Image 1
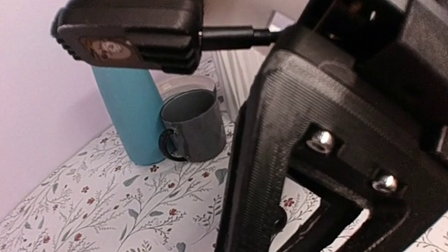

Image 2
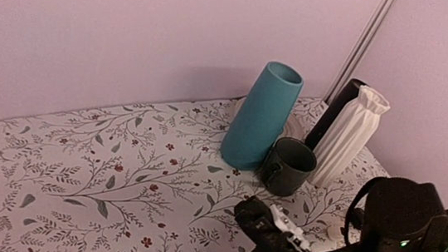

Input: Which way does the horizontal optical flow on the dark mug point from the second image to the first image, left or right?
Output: Left
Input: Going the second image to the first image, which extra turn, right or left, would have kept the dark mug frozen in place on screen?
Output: Left
